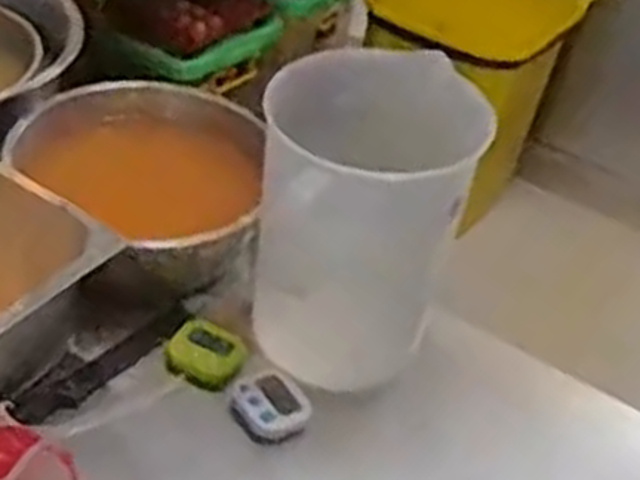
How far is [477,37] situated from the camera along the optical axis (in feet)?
7.775

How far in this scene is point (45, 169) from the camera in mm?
1094

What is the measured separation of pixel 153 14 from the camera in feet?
7.041

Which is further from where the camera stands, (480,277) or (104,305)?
(480,277)

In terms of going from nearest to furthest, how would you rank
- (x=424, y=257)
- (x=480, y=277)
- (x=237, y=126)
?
(x=424, y=257)
(x=237, y=126)
(x=480, y=277)

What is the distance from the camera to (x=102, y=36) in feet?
6.977

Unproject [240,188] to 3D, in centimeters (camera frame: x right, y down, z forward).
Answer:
(-9.0, -5.7, 118.9)

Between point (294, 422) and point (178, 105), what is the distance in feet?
1.291

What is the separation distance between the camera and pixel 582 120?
8.832 feet

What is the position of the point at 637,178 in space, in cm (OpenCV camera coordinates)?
(71.3, -14.6, 262.6)

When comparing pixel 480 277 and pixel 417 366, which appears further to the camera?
pixel 480 277

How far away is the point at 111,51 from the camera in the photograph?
7.066 feet

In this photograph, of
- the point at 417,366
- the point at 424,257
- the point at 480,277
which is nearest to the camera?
the point at 424,257

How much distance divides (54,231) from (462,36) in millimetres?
1513

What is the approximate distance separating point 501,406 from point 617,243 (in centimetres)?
163.2

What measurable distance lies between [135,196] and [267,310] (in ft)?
0.831

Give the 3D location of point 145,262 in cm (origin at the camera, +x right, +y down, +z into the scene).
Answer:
(-16.7, 2.2, 100.6)

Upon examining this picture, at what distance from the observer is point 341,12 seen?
2552 millimetres

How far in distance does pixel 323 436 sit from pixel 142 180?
0.346 metres

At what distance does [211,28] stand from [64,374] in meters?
1.333

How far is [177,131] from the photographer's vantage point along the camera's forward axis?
3.822 feet

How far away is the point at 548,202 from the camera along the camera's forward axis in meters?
2.738
